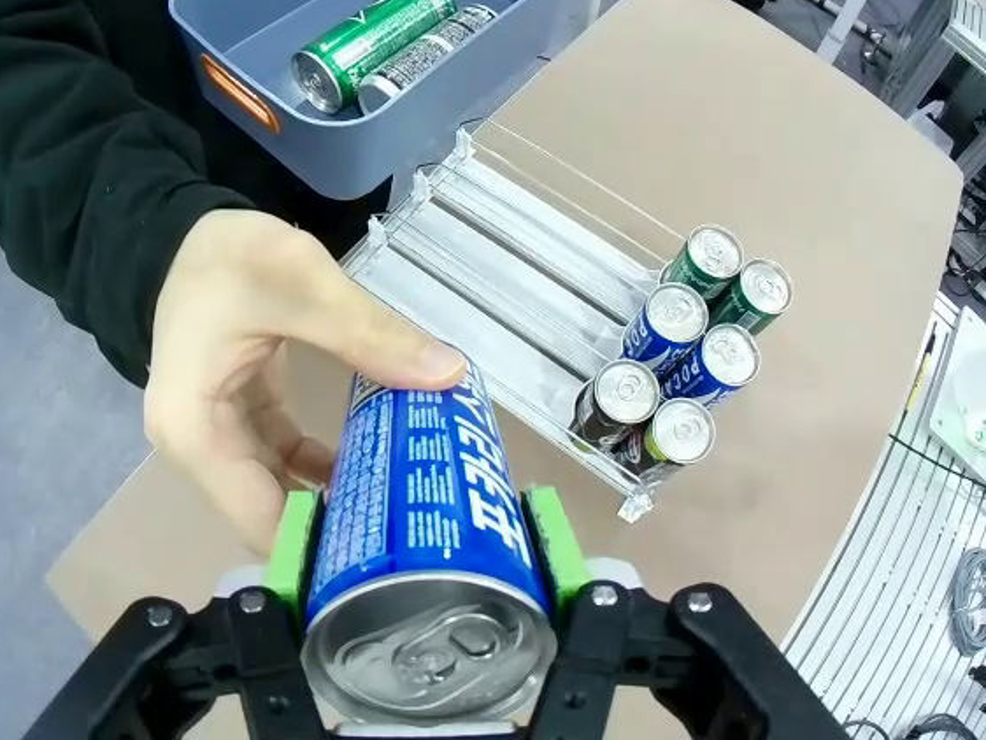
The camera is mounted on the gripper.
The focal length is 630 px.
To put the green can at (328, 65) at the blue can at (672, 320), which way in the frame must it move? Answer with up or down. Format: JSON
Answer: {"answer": "down"}
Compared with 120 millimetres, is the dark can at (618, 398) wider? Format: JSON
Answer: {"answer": false}
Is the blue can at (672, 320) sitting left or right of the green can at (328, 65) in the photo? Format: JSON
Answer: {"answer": "right"}
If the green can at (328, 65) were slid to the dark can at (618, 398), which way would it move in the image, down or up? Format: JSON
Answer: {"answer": "down"}
